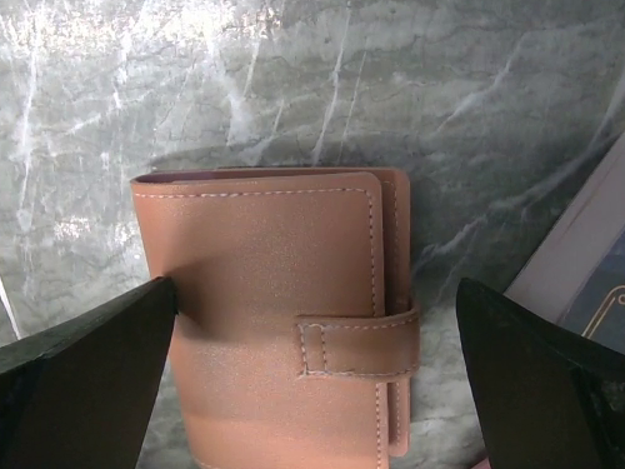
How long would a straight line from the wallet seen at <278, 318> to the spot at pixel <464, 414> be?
Looks like 8.7 cm.
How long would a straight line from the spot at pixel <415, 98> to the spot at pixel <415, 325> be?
Looks like 6.4 cm.
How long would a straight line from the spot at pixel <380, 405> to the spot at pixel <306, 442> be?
Looks like 2.8 cm.
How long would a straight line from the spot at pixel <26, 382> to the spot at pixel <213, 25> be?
Looks like 10.0 cm.
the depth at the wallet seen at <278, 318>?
That's 14.0 cm.
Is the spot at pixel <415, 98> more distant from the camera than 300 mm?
Nope.
